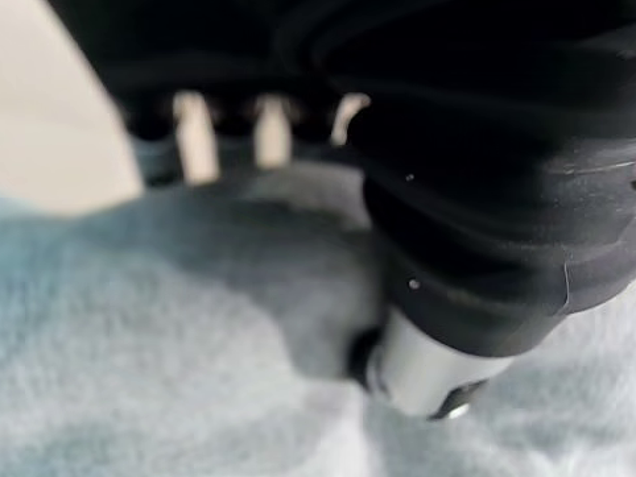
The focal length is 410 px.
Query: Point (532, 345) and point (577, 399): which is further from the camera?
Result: point (577, 399)
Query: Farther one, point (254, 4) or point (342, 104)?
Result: point (342, 104)
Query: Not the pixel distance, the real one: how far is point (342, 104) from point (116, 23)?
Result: approx. 5.3 cm
